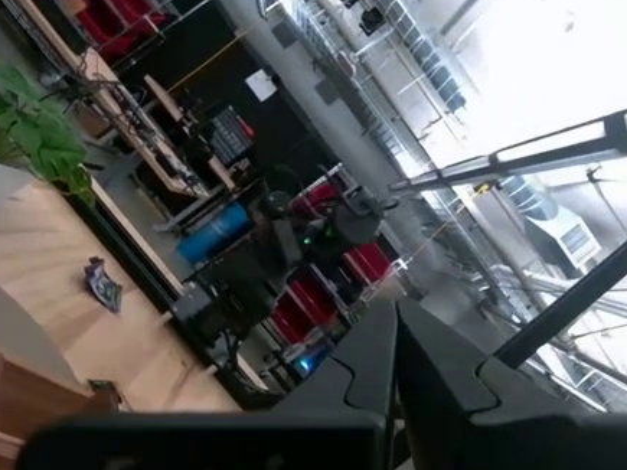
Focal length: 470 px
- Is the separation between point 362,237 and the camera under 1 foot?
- No
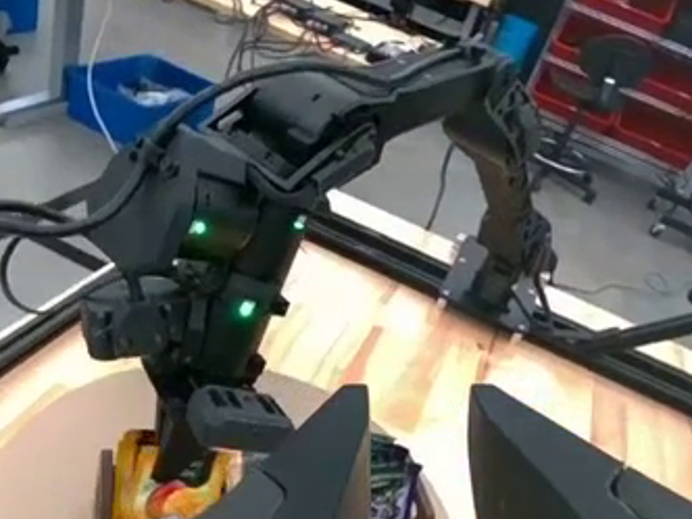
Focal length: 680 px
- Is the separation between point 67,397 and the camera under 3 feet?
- Yes
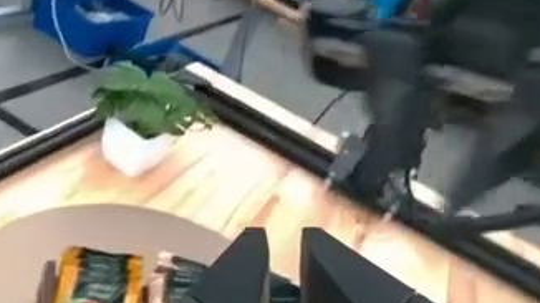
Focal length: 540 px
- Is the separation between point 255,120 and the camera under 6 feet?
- Yes
